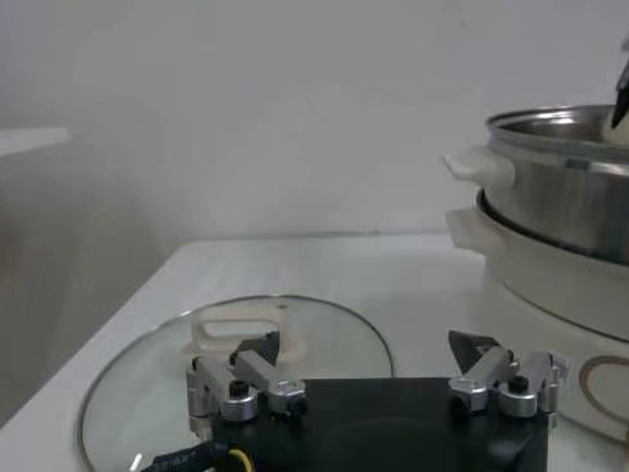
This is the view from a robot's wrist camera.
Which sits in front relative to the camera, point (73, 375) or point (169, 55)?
point (73, 375)

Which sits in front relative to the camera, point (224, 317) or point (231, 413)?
point (231, 413)

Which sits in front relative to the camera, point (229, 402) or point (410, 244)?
point (229, 402)

